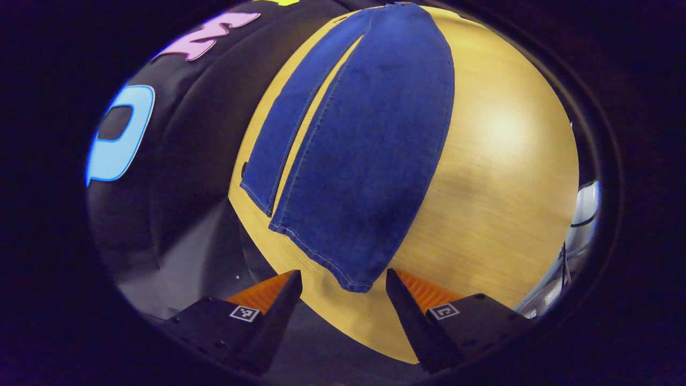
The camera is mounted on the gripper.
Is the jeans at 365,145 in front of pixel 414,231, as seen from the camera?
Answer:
no
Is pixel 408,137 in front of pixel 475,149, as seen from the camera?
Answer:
no
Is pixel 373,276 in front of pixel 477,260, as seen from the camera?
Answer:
no
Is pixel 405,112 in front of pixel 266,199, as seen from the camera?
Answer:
yes
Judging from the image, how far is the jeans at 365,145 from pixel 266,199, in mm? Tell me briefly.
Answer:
distance from the jeans at 365,145 to pixel 266,199 is roughly 216 mm
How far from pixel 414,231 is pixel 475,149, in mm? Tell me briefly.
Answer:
Going straight from pixel 475,149 to pixel 414,231 covers 99 mm.
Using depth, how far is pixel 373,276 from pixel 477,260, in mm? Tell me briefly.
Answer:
The direct distance between pixel 373,276 and pixel 477,260 works out to 104 mm.
